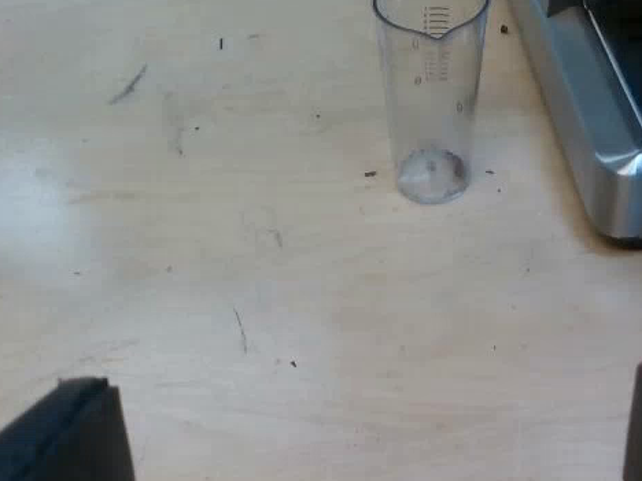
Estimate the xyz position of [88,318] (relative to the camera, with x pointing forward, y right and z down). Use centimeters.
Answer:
(41.5, -11.4, 3.8)

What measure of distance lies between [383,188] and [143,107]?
0.544ft

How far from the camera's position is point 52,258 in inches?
17.47

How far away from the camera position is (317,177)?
0.46 metres

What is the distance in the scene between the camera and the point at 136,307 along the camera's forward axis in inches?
16.38

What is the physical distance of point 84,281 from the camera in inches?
16.95

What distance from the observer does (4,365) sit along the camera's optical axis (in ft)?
1.32

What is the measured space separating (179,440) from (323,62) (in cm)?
26.6

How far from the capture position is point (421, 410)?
0.36 metres

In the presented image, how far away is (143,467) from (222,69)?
271 millimetres

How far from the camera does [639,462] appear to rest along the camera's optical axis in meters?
0.11

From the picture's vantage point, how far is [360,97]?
1.648 ft

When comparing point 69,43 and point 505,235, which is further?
point 69,43

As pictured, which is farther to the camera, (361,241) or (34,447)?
(361,241)

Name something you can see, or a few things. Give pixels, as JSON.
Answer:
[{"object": "clear measuring glass", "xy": [431, 81]}]

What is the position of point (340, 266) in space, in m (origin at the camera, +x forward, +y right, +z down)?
(0.418, 0.010, 0.013)

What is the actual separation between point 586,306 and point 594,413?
5.6 centimetres

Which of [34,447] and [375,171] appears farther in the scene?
[375,171]
